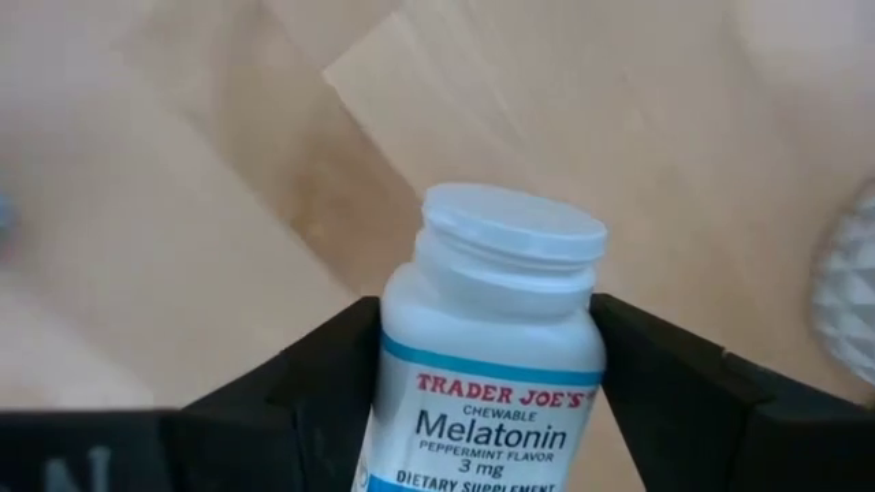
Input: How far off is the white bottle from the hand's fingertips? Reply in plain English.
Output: About 2.5 centimeters from the white bottle.
